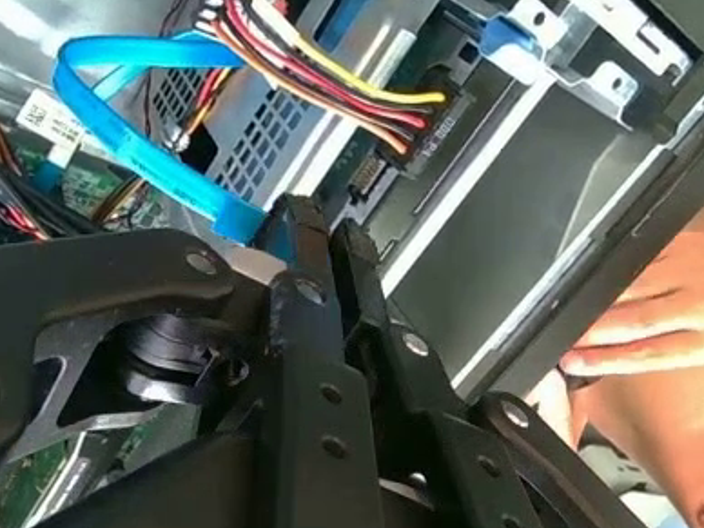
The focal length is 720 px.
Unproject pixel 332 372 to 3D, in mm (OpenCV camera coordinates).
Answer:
(-3, 14, 96)

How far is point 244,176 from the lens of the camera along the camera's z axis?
0.705 ft

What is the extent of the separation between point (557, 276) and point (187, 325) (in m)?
0.144

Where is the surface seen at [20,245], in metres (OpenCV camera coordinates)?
(-0.043, -0.002, 0.090)

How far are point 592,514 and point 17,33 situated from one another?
0.265 m

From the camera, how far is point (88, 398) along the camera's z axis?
99mm

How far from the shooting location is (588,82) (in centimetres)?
19.7

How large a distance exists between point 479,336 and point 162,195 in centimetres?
12.2

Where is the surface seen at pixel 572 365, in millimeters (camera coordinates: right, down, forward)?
(142, 66, 485)

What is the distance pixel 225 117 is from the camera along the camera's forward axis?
0.235 m

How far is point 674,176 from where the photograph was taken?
21.0 cm

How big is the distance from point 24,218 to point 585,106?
19.3 cm

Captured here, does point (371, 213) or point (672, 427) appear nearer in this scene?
point (371, 213)

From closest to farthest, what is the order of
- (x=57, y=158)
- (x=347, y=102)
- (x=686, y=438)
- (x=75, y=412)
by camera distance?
1. (x=75, y=412)
2. (x=347, y=102)
3. (x=57, y=158)
4. (x=686, y=438)

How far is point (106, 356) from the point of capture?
4.08 inches

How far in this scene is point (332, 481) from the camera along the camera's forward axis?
76mm

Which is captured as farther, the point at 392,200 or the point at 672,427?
the point at 672,427

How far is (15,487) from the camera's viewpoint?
12.62 inches

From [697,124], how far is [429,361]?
12.7cm

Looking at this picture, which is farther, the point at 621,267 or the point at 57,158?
the point at 57,158

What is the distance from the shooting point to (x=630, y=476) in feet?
8.068

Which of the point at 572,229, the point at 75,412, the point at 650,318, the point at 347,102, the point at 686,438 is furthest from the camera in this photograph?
the point at 686,438

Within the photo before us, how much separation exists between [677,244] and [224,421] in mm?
465
